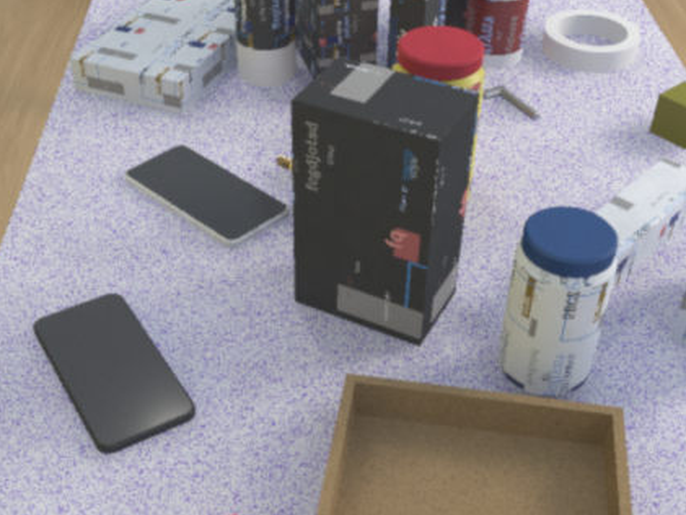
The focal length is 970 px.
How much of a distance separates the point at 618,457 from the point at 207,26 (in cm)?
64.0

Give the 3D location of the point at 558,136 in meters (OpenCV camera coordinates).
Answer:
(0.205, -0.115, 0.928)

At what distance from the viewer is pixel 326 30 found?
94.6 cm

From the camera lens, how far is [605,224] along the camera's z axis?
0.62 metres

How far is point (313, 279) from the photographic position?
71.2 centimetres

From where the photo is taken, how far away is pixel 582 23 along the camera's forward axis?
42.80 inches

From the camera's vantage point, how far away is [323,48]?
957 mm

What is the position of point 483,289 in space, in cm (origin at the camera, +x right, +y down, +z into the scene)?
(10.9, 2.5, 75.3)

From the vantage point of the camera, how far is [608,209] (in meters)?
0.77

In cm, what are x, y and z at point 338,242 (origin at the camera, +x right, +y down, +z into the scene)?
(-0.4, -1.1, 67.9)

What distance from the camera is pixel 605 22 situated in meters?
1.08

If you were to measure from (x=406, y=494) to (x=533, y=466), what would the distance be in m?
0.09

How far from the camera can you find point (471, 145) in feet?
2.17

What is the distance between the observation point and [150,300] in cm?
73.5
